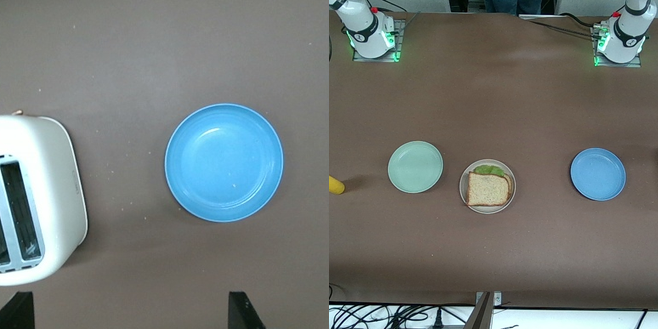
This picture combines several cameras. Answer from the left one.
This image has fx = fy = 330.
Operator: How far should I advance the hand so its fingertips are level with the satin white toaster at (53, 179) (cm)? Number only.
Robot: 27.2
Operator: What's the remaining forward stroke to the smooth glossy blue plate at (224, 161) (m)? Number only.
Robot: 0.407
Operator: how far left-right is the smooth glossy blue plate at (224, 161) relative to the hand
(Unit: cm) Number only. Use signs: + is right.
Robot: 13.2
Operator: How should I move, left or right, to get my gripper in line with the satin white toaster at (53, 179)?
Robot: left
